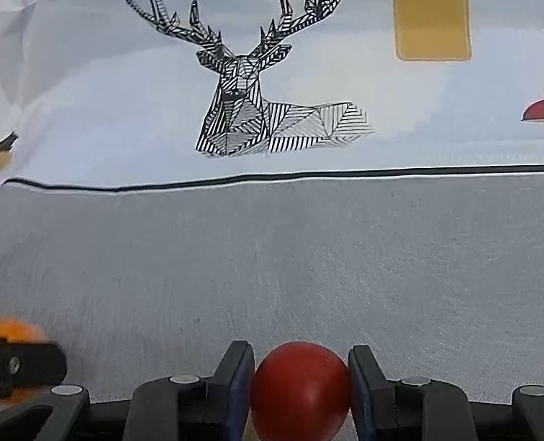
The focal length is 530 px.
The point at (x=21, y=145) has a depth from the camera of 0.44 m.
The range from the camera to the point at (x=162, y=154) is 0.39 m.
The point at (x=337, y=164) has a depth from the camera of 0.35 m.
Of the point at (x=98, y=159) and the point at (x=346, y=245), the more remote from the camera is the point at (x=98, y=159).
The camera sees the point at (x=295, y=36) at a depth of 0.43 m.
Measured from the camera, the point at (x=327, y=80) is 0.41 m away.
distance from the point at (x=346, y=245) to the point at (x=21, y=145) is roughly 0.30 m
